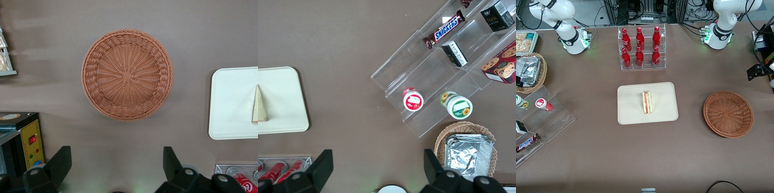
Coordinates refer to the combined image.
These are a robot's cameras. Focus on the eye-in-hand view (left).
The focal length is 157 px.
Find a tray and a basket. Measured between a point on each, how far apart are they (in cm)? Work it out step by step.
Tray: pixel (231, 104), depth: about 56.1 cm
Basket: pixel (127, 74), depth: about 54.0 cm
Offset across the image: about 39.3 cm
Depth offset = 56.1 - 54.0 = 2.1 cm
Straight-line distance = sqrt(offset across the image^2 + depth offset^2) = sqrt(39.3^2 + 2.1^2) = 39.4 cm
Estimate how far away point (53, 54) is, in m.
0.55
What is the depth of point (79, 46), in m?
0.54
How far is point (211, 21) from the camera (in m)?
0.50
